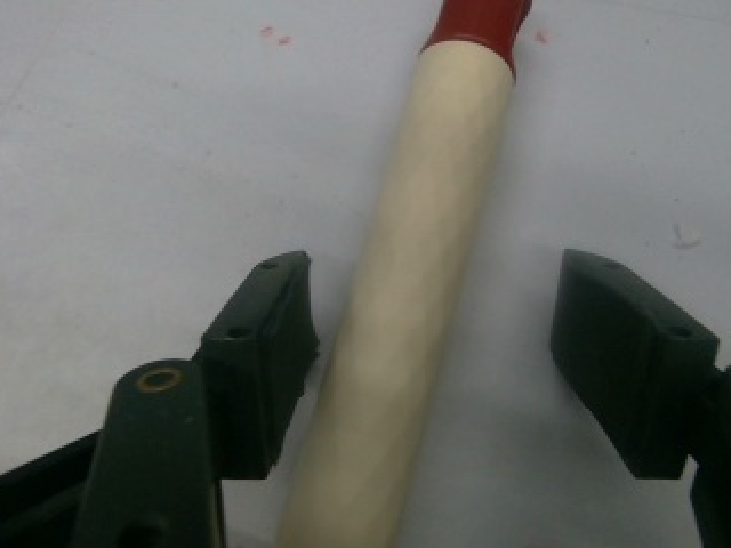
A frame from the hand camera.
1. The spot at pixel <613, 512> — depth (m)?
I'd say 0.094 m.
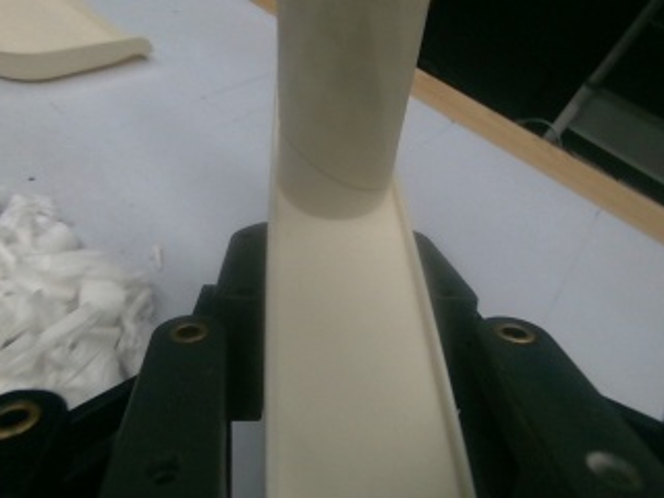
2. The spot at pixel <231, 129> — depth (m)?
I'd say 0.273 m.
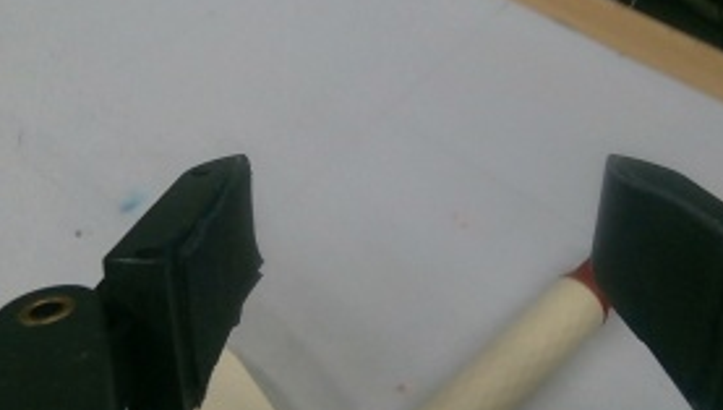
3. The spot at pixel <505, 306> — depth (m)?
I'd say 0.227 m.
